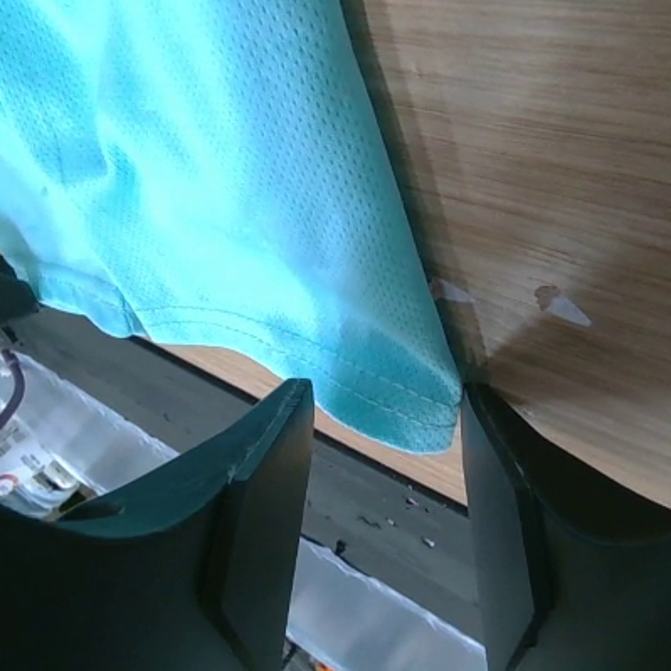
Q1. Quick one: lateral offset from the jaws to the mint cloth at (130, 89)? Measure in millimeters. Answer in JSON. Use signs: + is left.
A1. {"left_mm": 50}

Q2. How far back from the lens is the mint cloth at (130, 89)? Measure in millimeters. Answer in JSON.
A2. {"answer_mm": 130}

